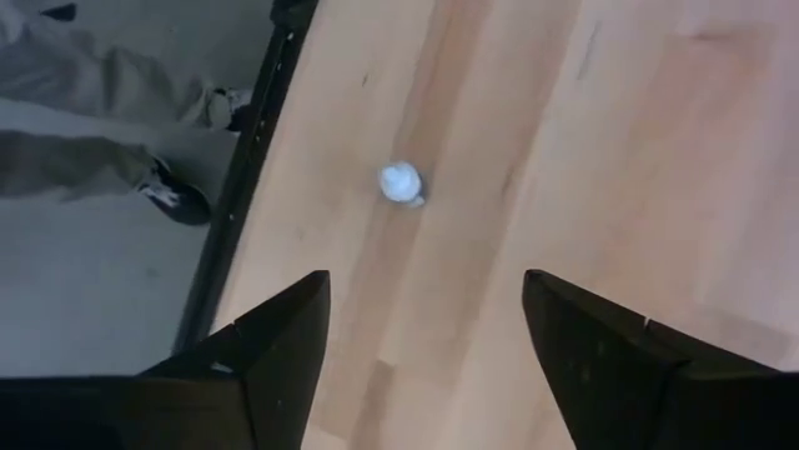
lateral gap to the small bottle: Left: 9mm.
fingertip plane to the small bottle: 76mm.
the small bottle offset above or below gripper aim (wrist camera): Up: 10mm.
